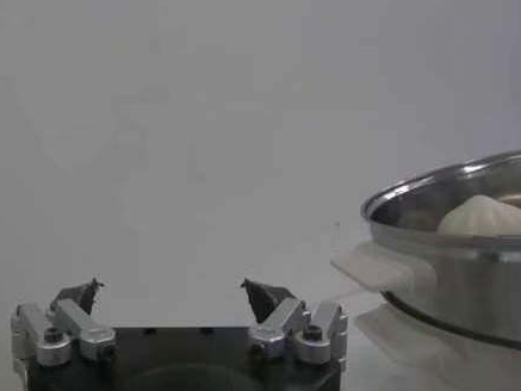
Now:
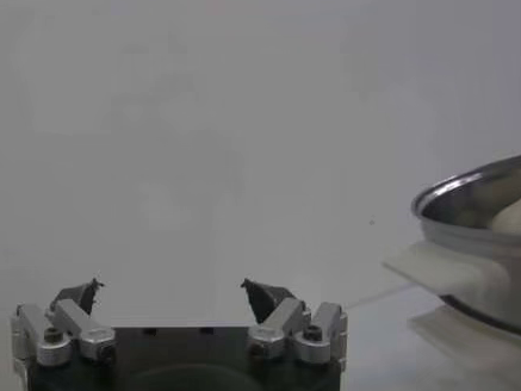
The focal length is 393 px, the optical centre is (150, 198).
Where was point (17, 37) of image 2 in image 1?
out of view
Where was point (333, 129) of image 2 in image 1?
[300, 134]
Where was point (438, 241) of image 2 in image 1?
[380, 242]
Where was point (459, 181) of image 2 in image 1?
[407, 186]
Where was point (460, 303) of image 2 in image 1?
[398, 300]
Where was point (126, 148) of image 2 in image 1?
[98, 147]
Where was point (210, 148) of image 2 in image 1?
[180, 149]
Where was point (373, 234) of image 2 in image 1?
[337, 237]
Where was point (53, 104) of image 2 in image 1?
[25, 101]
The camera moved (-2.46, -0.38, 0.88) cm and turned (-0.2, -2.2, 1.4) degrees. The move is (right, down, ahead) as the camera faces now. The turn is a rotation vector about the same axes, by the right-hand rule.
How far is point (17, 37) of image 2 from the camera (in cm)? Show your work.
In image 1: out of view, so can't triangulate
Depth ≈ 59.7 cm
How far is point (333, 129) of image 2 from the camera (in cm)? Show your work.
In image 1: (300, 134)
Lens distortion: small
Without the rotation = (300, 134) rotated by (0.2, 2.2, -1.4) degrees = (316, 128)
Disparity in x = 316 - 333 = -17 px
Pixels from centre = 316 - 150 = 166 px
Depth = (focal length · move right - pixels from centre · move ahead) / disparity = (393 · (-2.46) - 166 · 0.88) / (-17) = (-966.78 - 146.08) / (-17) = -1112.86 / (-17) = 65.5 cm
